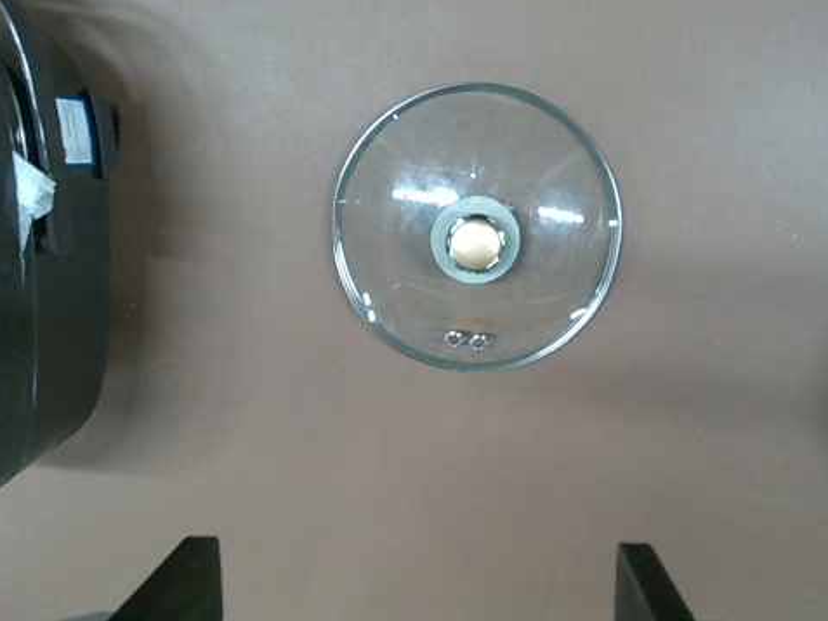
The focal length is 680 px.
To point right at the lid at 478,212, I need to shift one inch right and five inches up.
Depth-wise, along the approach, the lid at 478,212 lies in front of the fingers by fifteen inches.
